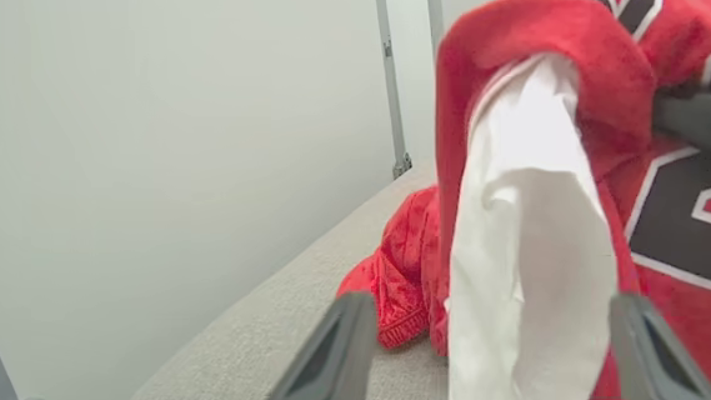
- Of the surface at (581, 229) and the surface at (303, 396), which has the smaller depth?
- The nearer one is the surface at (303, 396).
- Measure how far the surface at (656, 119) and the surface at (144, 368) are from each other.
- That's roughly 805 millimetres.
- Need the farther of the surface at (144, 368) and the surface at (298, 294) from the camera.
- I'd go with the surface at (144, 368).
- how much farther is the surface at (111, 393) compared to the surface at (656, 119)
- Estimated 636 millimetres.
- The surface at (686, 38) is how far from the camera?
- It's roughly 154 millimetres from the lens.
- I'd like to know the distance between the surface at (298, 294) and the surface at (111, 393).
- Looks like 368 millimetres.
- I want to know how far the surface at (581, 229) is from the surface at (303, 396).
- Best guess: 77 millimetres.
